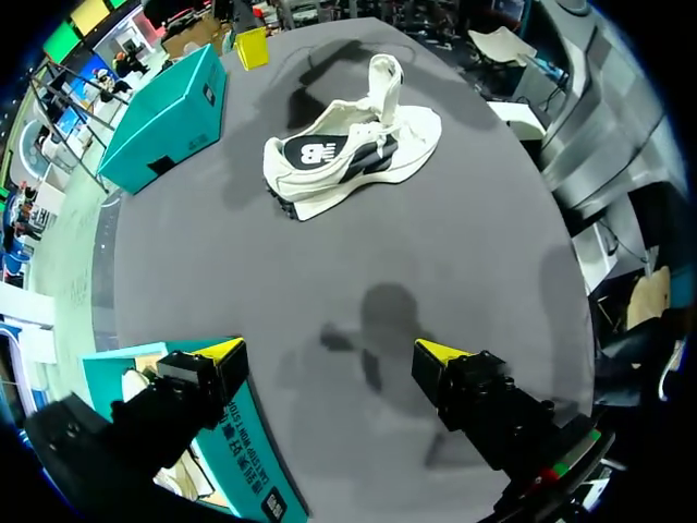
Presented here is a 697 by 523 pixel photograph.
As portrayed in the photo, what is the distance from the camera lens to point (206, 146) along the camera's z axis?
0.394m

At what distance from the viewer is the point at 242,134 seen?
392mm

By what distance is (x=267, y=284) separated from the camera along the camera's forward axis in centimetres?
31.2

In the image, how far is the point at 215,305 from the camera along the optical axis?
1.023ft

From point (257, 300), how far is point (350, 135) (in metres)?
0.247

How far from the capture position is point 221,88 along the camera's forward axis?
0.425 metres

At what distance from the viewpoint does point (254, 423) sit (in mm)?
243

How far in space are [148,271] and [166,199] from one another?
0.156 meters

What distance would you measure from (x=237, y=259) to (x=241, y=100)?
1.364ft

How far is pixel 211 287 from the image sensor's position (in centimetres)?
31.9

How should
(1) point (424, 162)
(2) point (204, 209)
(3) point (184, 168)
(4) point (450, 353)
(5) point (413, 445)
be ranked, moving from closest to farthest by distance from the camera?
(4) point (450, 353) → (5) point (413, 445) → (1) point (424, 162) → (2) point (204, 209) → (3) point (184, 168)

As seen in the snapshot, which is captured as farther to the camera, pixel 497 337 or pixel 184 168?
pixel 184 168

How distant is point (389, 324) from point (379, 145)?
9.05 inches

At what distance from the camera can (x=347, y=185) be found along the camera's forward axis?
30.8 cm

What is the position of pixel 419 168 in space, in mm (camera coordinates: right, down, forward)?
(126, -148, 333)

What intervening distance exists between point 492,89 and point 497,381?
2.324 metres

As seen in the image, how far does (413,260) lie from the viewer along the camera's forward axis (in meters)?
0.300

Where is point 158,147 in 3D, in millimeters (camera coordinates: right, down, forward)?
(-383, -237, 325)

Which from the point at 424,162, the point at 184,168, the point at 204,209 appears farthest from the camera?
the point at 184,168

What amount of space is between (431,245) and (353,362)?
0.620ft

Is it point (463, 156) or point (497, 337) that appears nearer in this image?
point (497, 337)

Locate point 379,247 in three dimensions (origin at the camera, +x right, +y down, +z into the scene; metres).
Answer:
(0.052, -0.018, 0.309)

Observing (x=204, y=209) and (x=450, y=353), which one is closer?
(x=450, y=353)
